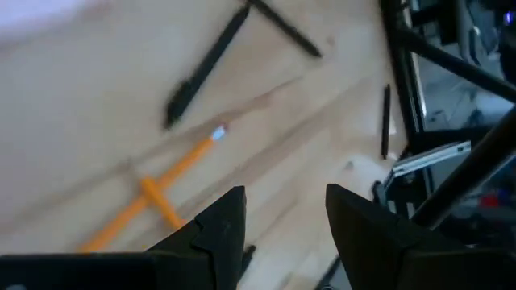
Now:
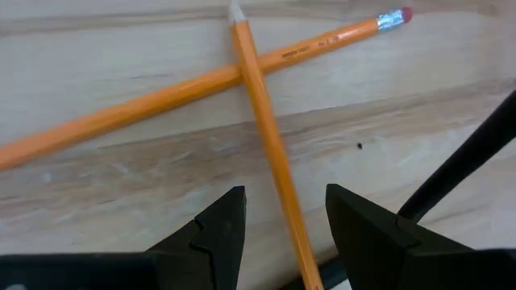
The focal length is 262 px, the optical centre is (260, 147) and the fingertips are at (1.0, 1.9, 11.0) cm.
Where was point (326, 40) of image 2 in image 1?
[188, 158]
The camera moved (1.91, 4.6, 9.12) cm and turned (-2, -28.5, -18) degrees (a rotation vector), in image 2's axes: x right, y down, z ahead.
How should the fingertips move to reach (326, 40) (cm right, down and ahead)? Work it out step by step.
In image 1: (188, 158)
Lens distortion: small
Without the rotation = (188, 158) rotated by (2, 28.5, 18) degrees = (321, 147)
Disparity in y = 147 - 40 = 107 px
Pixels from centre = 147 - 147 = 0 px
Depth = (focal length * move down - pixels from centre * move ahead) / disparity = (262 * 4.6 - 0 * 9.12) / 107 = (1205.2 - 0) / 107 = 1205.2 / 107 = 11.3 cm
Right of the camera = (x - centre x) * depth / focal length = (326 - 260) * 11.3 / 262 = 2.8 cm
Down from the camera = (y - centre y) * depth / focal length = (40 - 147) * 11.3 / 262 = -4.6 cm
Offset = (right, down, depth) - fingertips = (2.8, -4.6, 11.3) - (1.0, 1.9, 11.0) = (1.8, -6.5, 0.3) cm
Would the fingertips close on that exact spot? no
